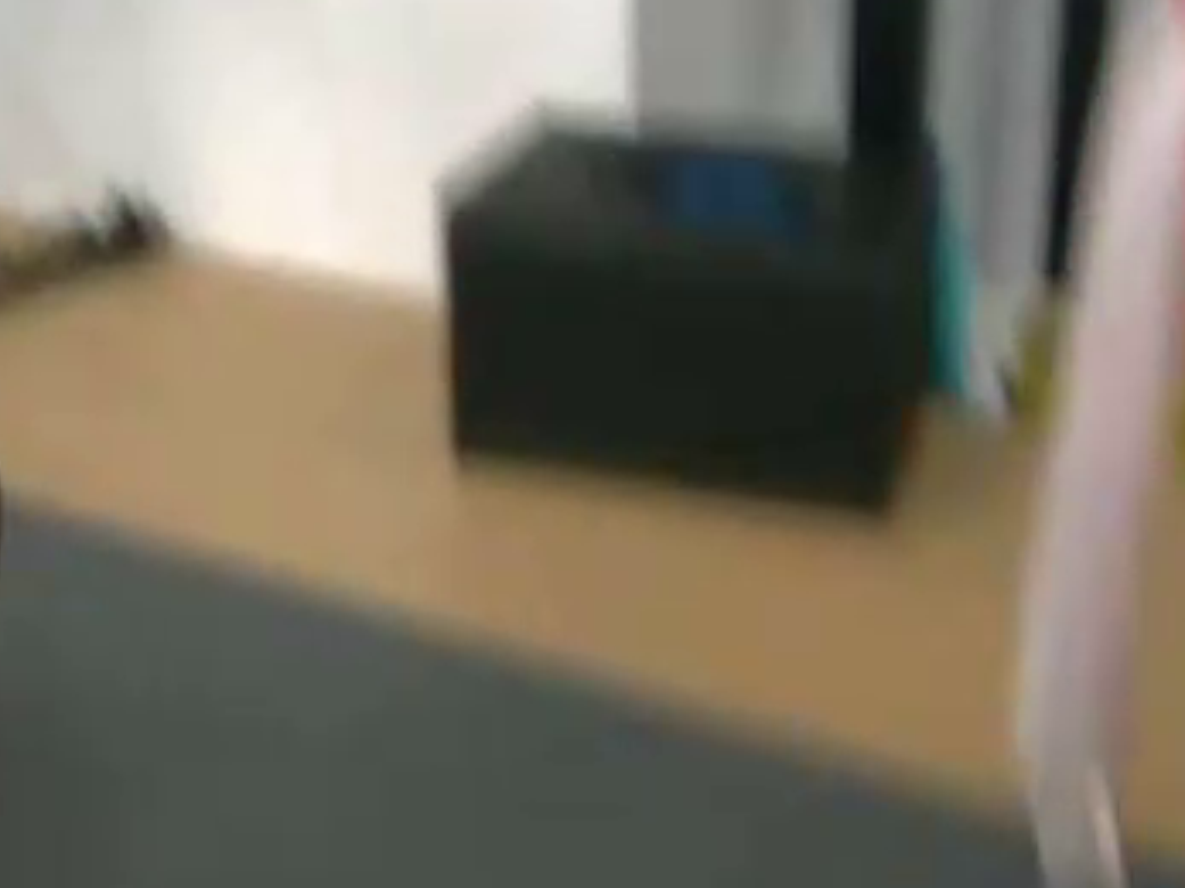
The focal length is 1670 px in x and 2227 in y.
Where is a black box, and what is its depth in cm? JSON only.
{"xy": [677, 305], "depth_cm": 70.8}
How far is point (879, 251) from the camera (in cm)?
67.5
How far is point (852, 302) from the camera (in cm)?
68.1
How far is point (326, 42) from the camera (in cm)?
94.4
